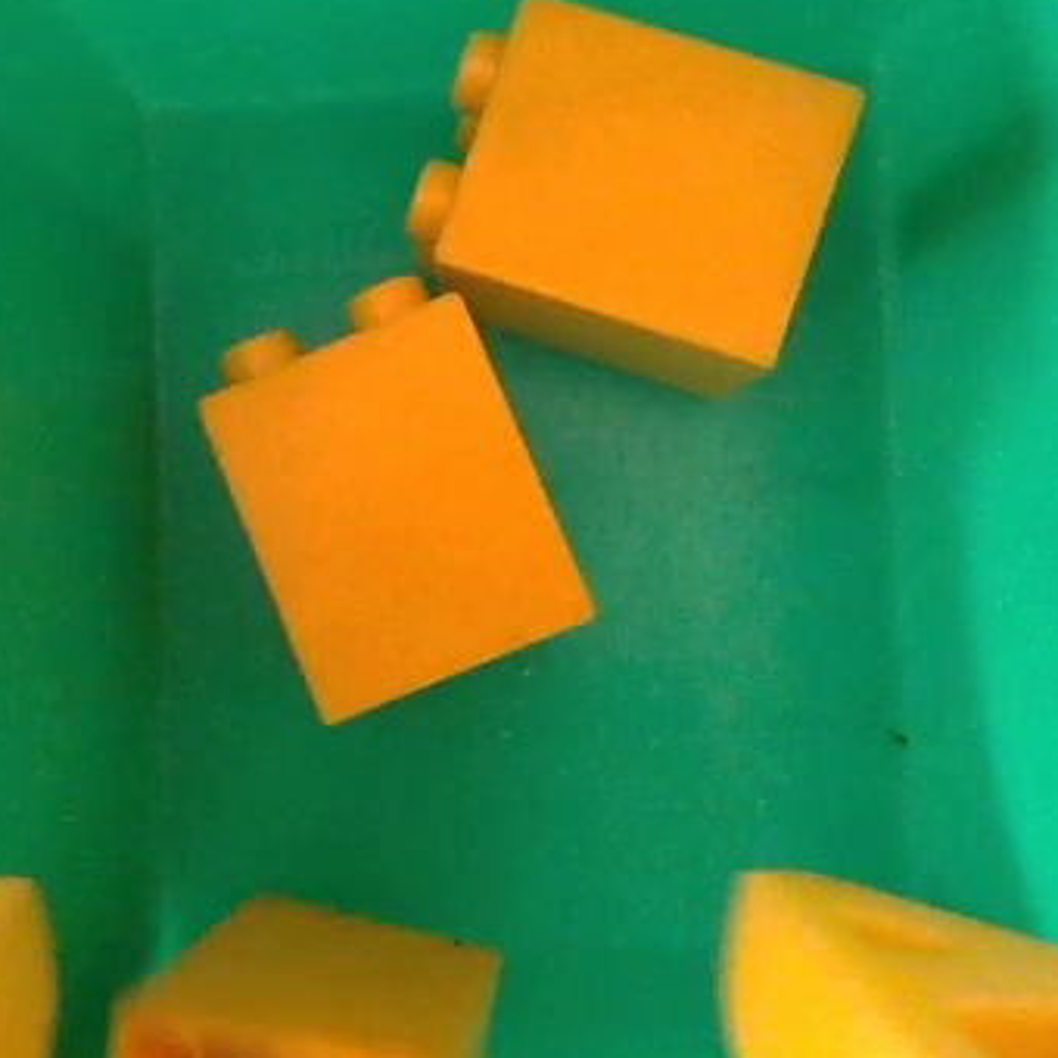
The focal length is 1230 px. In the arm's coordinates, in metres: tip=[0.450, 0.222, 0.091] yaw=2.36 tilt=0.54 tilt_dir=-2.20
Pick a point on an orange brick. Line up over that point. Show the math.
Orange brick: pixel (390, 499)
Spot straight below the gripper: (431, 785)
Offset right in the image ≈ -0.002 m
Offset up in the image ≈ 0.036 m
Image right, in the arm's axes = (cos(yaw), sin(yaw)) = (cos(2.36), sin(2.36)) = (-0.710, 0.704)
Image up, in the arm's axes = (-sin(yaw), cos(yaw)) = (-0.704, -0.710)
Move = offset right × image right + offset up × image up = -0.002 × (-0.710, 0.704) + 0.036 × (-0.704, -0.710) = (-0.024, -0.027) m
New position = tip + move = (0.450, 0.222) + (-0.024, -0.027) = (0.426, 0.195) m
Length of the move = √((-0.024)² + (-0.027)²) = 0.036 m
Already lined up (within 0.02 m)? 0.036 ≥ 0.02, so no
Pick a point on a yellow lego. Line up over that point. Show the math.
Yellow lego: pixel (623, 219)
Spot straight below the gripper: (431, 785)
Offset right in the image ≈ 0.024 m
Offset up in the image ≈ 0.066 m
Image right, in the arm's axes = (cos(yaw), sin(yaw)) = (cos(2.36), sin(2.36)) = (-0.710, 0.704)
Image up, in the arm's axes = (-sin(yaw), cos(yaw)) = (-0.704, -0.710)
Move = offset right × image right + offset up × image up = 0.024 × (-0.710, 0.704) + 0.066 × (-0.704, -0.710) = (-0.064, -0.030) m
New position = tip + move = (0.450, 0.222) + (-0.064, -0.030) = (0.386, 0.192) m
Length of the move = √((-0.064)² + (-0.030)²) = 0.071 m
Already lined up (within 0.02 m)? 0.071 ≥ 0.02, so no
